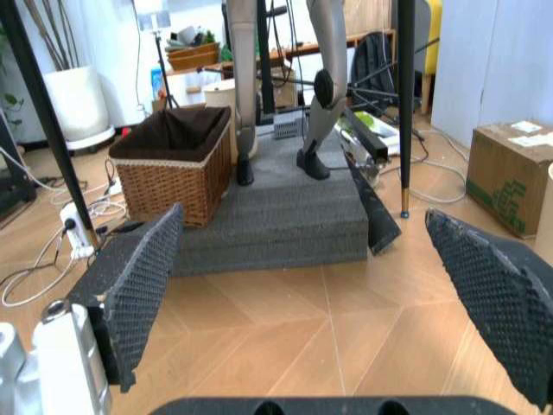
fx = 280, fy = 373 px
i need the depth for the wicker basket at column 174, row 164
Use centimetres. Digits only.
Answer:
88.4
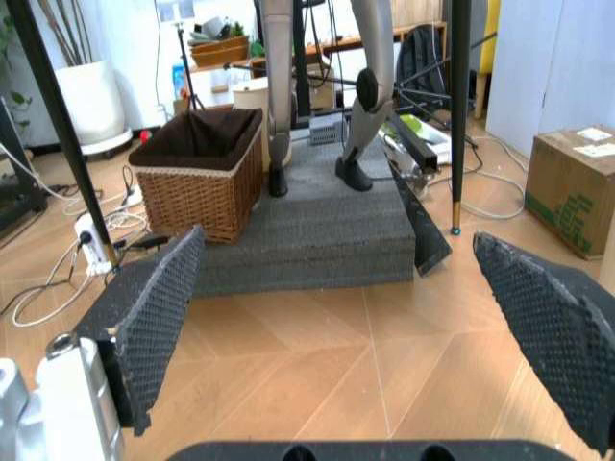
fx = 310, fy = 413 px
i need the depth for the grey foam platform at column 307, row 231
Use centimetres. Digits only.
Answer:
96.4
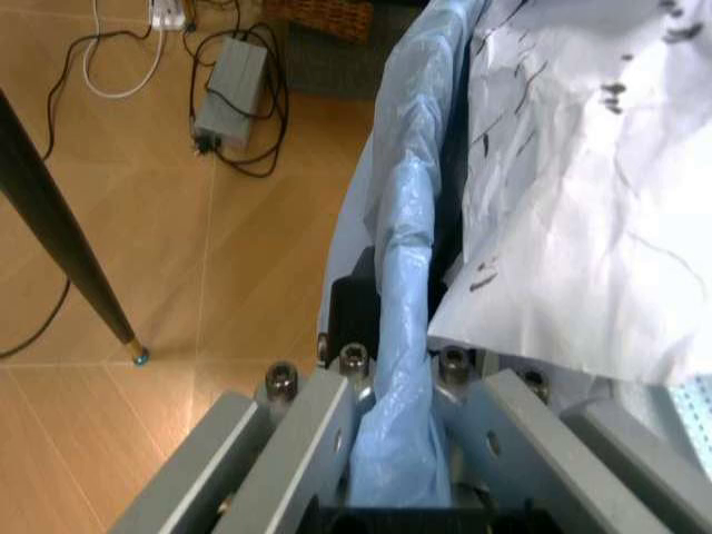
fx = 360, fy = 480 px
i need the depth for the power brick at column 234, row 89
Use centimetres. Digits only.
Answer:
96.3
